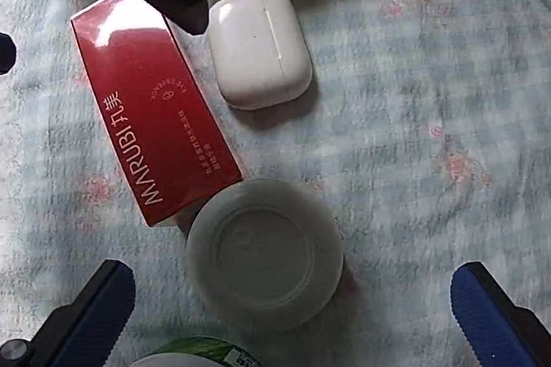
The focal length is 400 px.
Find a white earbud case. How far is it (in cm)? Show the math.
Location: (261, 45)
Opposite edges: (212, 61), (303, 38)
Span in the image = sqrt((303 - 212)^2 + (61 - 38)^2) = 94 px
Physical span: about 4.5 cm
Distance from the camera = focal length * physical span / span in the image = 400 * 4.5 / 94 = 19.1 cm
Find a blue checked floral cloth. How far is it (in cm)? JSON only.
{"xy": [470, 116], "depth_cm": 18.8}
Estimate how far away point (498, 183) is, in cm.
18.1
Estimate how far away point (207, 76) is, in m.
0.19
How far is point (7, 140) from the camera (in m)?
0.18
